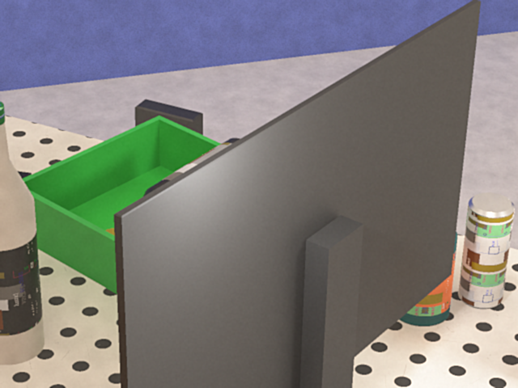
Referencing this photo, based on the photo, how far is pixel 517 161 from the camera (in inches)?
151.58

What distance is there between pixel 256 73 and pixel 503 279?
273.9 centimetres

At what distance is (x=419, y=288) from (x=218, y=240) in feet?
1.364

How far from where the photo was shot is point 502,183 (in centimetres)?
374.3

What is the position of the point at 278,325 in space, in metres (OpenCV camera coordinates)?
(0.018, 0.119, 1.250)

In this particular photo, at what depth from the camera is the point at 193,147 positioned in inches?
72.79

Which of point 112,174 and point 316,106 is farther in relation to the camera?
point 112,174

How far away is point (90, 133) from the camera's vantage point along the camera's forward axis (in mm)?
3942

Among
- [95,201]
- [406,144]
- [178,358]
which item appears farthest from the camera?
[95,201]

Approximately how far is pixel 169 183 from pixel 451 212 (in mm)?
513

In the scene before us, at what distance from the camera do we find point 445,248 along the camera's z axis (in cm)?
149.9

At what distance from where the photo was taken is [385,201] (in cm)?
134.4

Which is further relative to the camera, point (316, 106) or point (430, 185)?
point (430, 185)

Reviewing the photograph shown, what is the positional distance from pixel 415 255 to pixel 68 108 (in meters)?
2.749

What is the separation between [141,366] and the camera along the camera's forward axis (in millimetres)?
1089

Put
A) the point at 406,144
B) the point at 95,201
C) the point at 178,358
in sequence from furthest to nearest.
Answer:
the point at 95,201
the point at 406,144
the point at 178,358

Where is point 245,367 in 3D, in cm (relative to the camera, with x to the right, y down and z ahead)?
(-1.2, 15.4, 122.6)

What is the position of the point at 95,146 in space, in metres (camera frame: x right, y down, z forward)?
(-0.213, -0.062, 1.806)

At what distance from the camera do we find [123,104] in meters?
4.104

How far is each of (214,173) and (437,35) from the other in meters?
0.339

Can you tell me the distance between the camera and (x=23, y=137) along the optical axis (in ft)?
6.505

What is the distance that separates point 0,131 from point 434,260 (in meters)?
0.478
